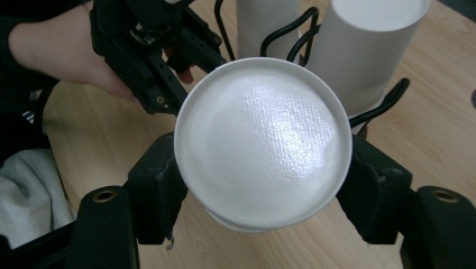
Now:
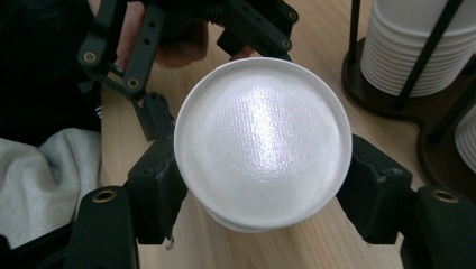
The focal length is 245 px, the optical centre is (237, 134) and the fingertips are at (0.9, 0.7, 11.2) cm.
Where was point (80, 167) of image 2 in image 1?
[45, 182]
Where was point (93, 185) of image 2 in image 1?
[63, 196]
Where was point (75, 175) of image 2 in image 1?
[43, 188]
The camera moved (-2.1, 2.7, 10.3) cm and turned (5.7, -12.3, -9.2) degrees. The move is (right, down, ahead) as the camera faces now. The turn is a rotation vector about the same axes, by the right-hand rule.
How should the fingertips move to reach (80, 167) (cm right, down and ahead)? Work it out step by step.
Same point in image 1: (45, 182)
Lens distortion: small
With the camera's turn undone = (45, 182) rotated by (-5.7, 12.3, 9.2) degrees = (110, 176)
Disparity in x = 110 − 80 = 30 px
Pixels from centre = 110 − 237 = -127 px
Depth = (focal length × move right − pixels from centre × move ahead) ÷ disparity = (245 × (-2.1) − (-127) × 10.3) ÷ 30 = (-514.5 − (-1308.1)) ÷ 30 = 793.6 ÷ 30 = 26.5 cm
Right of the camera ≈ -17.2 cm
Down from the camera ≈ 3.7 cm
From the fingertips = (right, down, depth) − fingertips = (-17.2, 3.7, 26.5) − (0.9, 0.7, 11.2) = (-18.1, 3.0, 15.3) cm
Between the fingers? no
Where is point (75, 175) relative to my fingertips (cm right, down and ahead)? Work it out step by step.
Same point in image 1: (43, 188)
Lens distortion: small
With the camera's turn undone = (43, 188) rotated by (-5.7, 12.3, 9.2) degrees = (107, 181)
Disparity in x = 107 − 75 = 32 px
Pixels from centre = 107 − 237 = -130 px
Depth = (focal length × move right − pixels from centre × move ahead) ÷ disparity = (245 × (-2.1) − (-130) × 10.3) ÷ 32 = (-514.5 − (-1339)) ÷ 32 = 824.5 ÷ 32 = 25.8 cm
Right of the camera ≈ -17.2 cm
Down from the camera ≈ 4.4 cm
From the fingertips = (right, down, depth) − fingertips = (-17.2, 4.4, 25.8) − (0.9, 0.7, 11.2) = (-18.1, 3.7, 14.6) cm
Between the fingers? no
